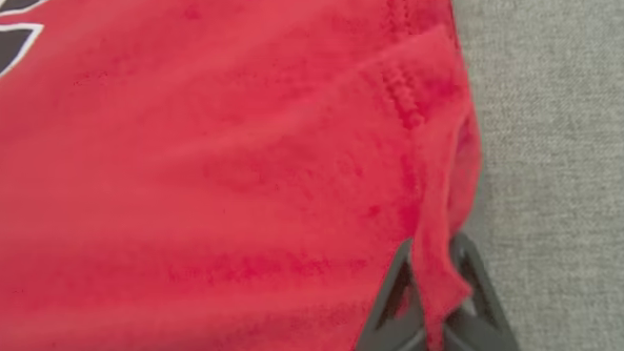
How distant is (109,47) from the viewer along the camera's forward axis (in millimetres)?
179

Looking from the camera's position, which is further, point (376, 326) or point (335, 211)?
point (335, 211)

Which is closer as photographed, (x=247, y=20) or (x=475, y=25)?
(x=475, y=25)

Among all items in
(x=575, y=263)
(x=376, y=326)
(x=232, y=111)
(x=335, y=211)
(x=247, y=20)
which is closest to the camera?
(x=376, y=326)

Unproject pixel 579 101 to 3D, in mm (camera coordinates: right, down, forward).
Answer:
(71, -20, 130)

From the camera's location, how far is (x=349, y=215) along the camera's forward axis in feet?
0.414

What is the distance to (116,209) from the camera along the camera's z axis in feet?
0.464

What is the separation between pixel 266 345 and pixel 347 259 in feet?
0.084

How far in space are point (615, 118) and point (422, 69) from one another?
53mm

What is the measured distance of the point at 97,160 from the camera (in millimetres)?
155

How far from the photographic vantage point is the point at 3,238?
0.143 meters

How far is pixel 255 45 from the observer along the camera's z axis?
0.165 meters

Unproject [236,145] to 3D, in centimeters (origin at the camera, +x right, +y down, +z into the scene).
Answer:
(-1.9, -0.8, 14.6)

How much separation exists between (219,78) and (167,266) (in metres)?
0.059

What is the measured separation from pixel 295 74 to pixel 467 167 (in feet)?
0.198

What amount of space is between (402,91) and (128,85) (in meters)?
0.083

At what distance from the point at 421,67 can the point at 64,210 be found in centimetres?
9.9

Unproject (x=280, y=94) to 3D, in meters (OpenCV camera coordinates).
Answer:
(-0.008, -0.023, 0.154)

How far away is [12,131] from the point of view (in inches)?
6.63

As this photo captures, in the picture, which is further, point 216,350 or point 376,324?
point 216,350

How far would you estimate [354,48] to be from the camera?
157 millimetres

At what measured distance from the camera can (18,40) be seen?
196 millimetres

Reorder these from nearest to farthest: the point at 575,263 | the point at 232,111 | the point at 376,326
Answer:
the point at 376,326 < the point at 575,263 < the point at 232,111
